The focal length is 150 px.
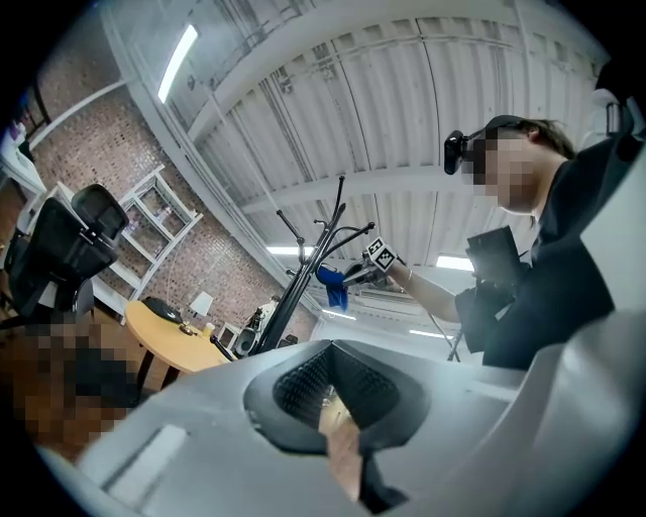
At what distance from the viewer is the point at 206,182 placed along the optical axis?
6.869 feet

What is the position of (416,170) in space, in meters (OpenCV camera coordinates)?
(0.861, -0.941, 1.266)

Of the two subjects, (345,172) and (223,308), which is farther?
(223,308)

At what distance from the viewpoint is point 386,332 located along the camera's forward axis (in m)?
4.56

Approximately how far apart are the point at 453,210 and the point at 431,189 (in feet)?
2.02

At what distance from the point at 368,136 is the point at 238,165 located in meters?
2.13

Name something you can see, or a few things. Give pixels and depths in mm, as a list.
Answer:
- rack (303, 273): 451 mm

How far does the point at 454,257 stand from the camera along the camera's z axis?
1384 mm

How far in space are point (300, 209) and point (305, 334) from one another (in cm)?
457.7

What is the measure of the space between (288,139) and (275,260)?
2618 millimetres

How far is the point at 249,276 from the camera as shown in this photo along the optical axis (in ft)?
11.27

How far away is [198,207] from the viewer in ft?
7.22

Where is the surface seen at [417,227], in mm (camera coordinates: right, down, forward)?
(1223, -510, 1944)

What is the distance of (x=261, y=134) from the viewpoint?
1.56 m

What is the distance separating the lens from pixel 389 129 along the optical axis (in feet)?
3.72

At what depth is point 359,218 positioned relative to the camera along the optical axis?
2205mm

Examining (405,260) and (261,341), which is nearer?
(261,341)

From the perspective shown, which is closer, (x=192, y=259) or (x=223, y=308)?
(x=192, y=259)
